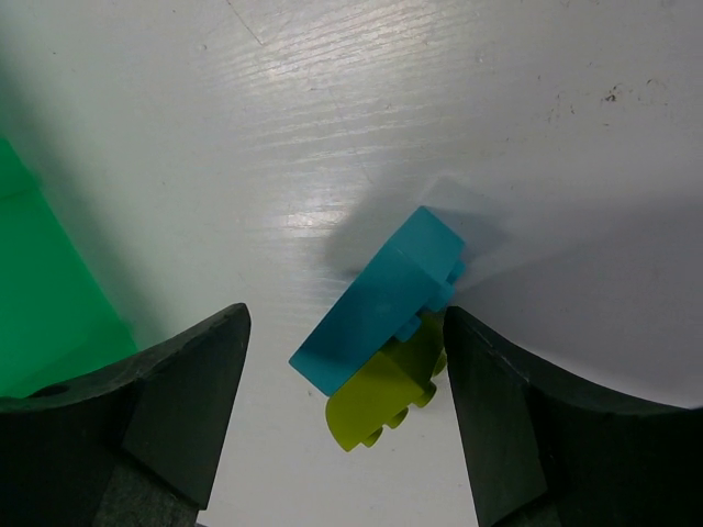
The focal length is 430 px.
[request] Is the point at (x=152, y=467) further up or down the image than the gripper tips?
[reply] In the image, the point at (x=152, y=467) appears further down.
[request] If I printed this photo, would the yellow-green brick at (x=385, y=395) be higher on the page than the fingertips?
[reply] No.
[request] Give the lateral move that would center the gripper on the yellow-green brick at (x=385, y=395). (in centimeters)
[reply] For the yellow-green brick at (x=385, y=395): 1.3 centimeters right.
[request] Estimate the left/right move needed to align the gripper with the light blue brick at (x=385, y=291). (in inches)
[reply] Best guess: 0.5 inches right.
